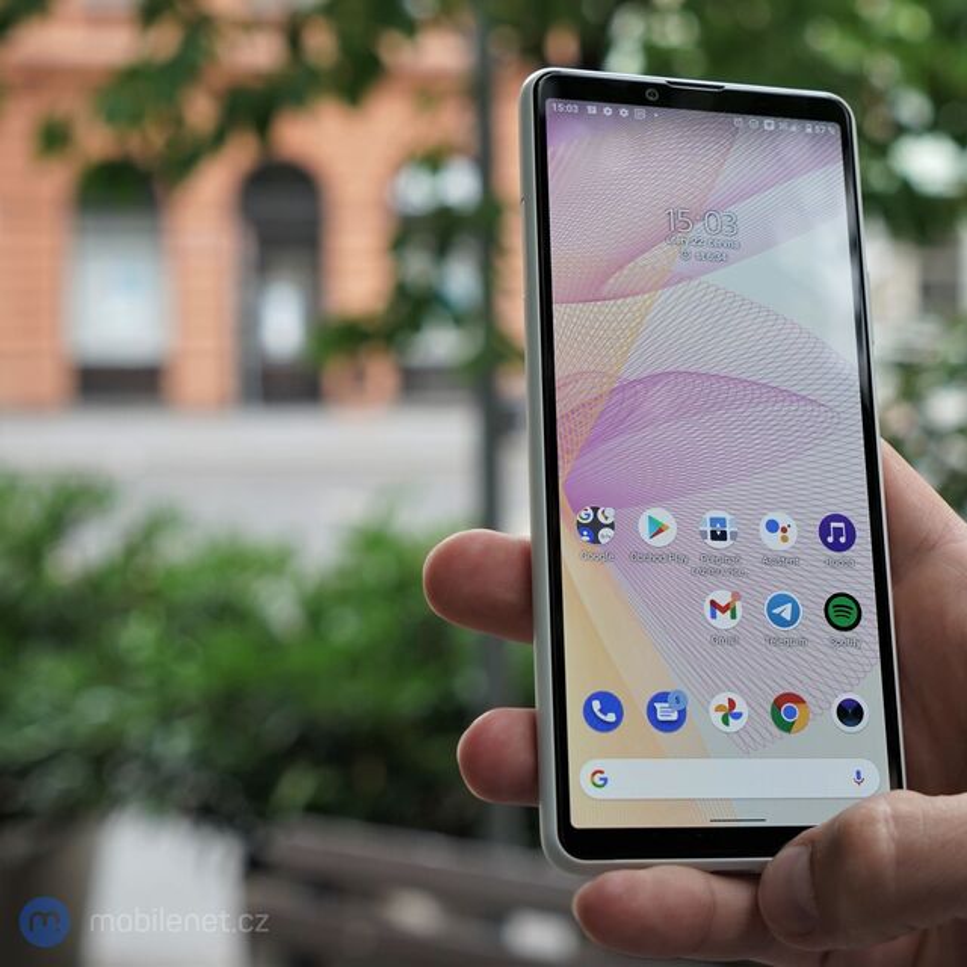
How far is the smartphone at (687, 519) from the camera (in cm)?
37.2
